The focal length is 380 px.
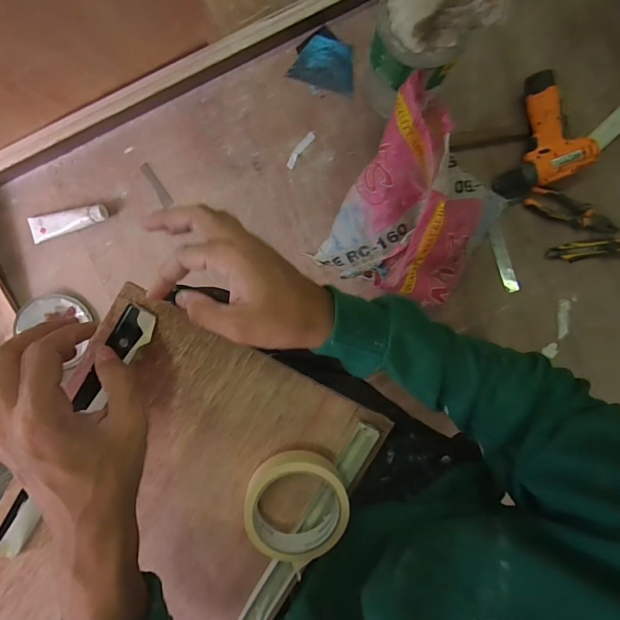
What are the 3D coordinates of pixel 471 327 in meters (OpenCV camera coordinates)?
(0.346, 0.038, 0.810)

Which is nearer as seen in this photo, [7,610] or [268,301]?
[268,301]

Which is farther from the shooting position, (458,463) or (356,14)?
(356,14)

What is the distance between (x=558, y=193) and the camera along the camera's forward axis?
28.82 inches

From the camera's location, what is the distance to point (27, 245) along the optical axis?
30.84 inches

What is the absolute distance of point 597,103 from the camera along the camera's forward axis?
2.515 feet

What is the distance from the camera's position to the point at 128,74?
682 mm

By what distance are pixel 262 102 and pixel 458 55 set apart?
365 mm

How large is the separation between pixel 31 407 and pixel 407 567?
0.301m

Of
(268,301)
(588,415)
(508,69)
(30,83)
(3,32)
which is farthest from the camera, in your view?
(508,69)

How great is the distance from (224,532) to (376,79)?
0.787m

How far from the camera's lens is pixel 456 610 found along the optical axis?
25.5cm

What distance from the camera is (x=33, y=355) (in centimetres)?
23.7

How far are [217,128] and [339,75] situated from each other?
26.3 centimetres

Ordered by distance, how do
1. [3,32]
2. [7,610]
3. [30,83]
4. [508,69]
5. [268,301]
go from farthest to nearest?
[508,69] → [30,83] → [3,32] → [7,610] → [268,301]

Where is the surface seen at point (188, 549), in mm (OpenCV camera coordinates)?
(-119, 235, 371)

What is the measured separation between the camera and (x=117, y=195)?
0.754 metres

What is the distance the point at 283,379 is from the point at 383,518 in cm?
17.3

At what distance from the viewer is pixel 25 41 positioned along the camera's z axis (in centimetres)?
53.7

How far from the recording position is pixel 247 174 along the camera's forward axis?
2.569 feet

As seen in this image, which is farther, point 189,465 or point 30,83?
point 30,83

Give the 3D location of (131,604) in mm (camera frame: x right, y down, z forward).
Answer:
(-124, 204, 262)
